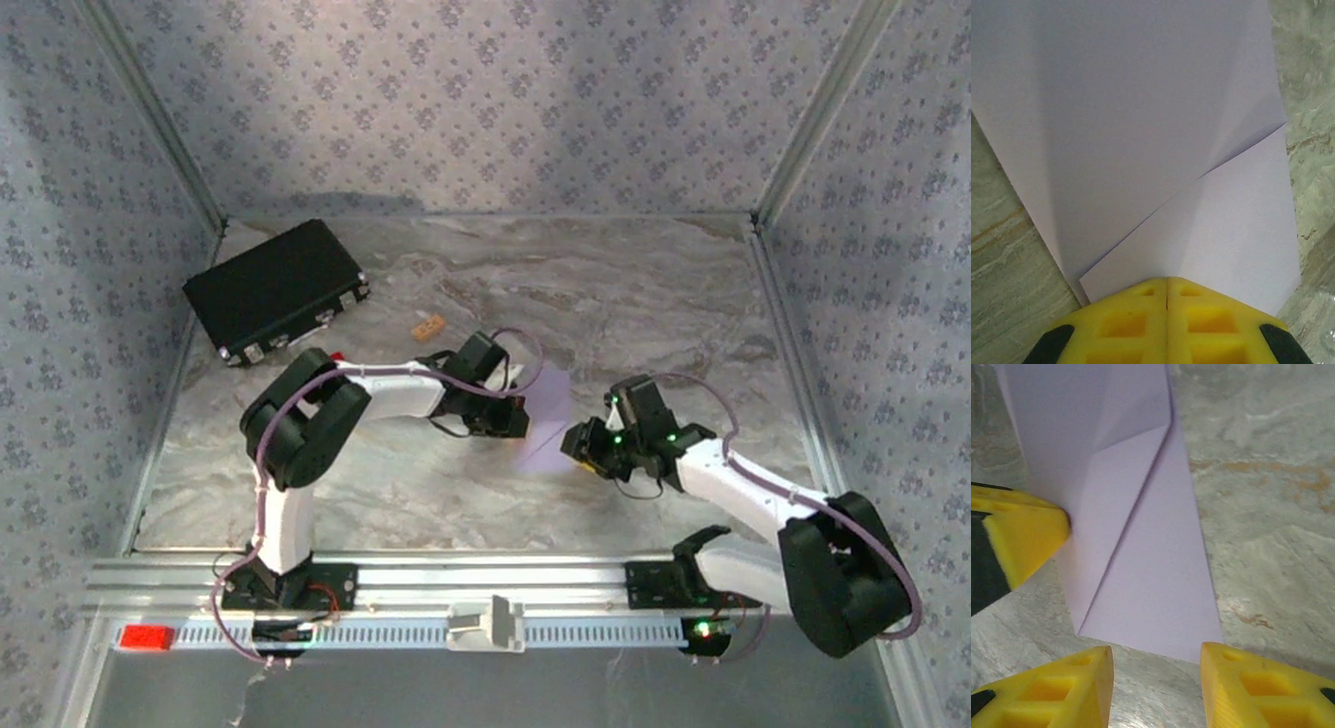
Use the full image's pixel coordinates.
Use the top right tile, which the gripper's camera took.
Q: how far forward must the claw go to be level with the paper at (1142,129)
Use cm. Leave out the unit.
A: 0.8
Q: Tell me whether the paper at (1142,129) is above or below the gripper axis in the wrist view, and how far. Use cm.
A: up: 5.0
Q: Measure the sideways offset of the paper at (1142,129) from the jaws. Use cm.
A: left: 0.6
